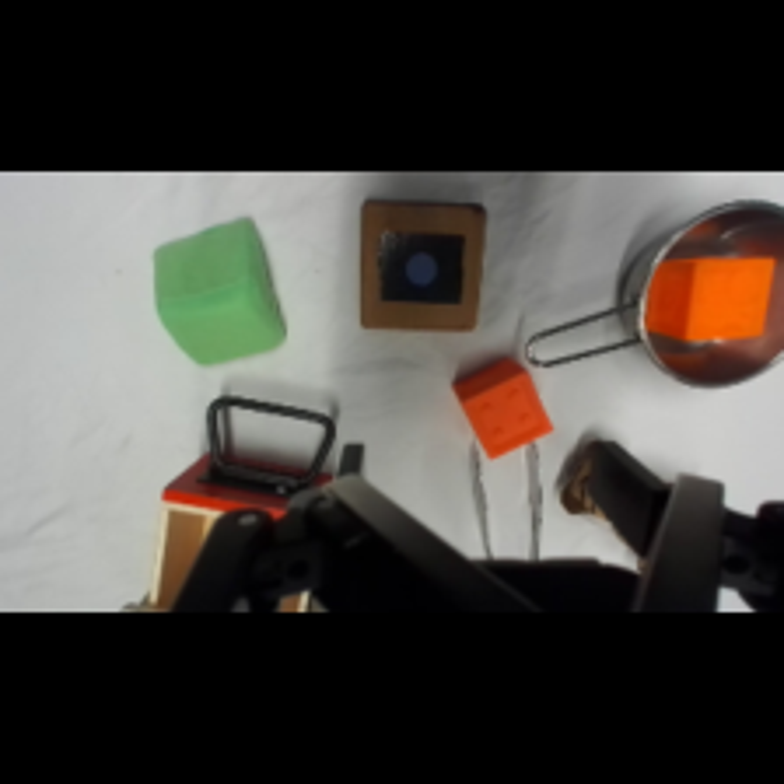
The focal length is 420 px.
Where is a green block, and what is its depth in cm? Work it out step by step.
Position in the image: (215, 299)
Endpoints: (198, 235), (231, 357)
Size in pixels = √((231 - 198)² + (357 - 235)²) = 126 px
Physical size ≈ 9.7 cm
Depth = focal length · physical size / size in pixels = 420 · 9.7 / 126 = 32.3 cm
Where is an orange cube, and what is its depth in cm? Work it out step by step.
Position in the image: (502, 404)
Endpoints: (474, 422), (534, 392)
Size in pixels = √((534 - 474)² + (422 - 392)²) = 67 px
Physical size ≈ 5.2 cm
Depth = focal length · physical size / size in pixels = 420 · 5.2 / 67 = 32.6 cm
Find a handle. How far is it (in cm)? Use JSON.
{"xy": [617, 313], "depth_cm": 34.7}
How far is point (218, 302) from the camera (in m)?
0.309
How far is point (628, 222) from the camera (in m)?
0.349
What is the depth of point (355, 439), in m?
0.390
